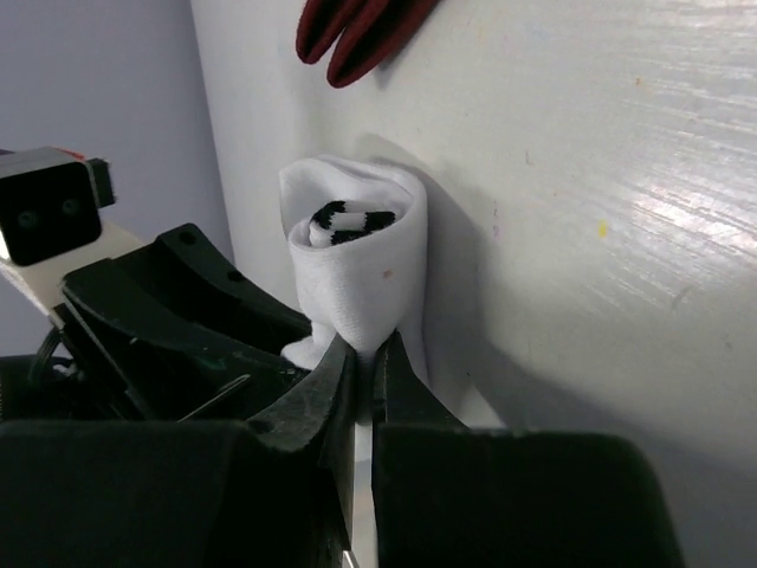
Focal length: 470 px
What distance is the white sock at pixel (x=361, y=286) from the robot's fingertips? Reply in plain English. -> Something like 1.1 inches.
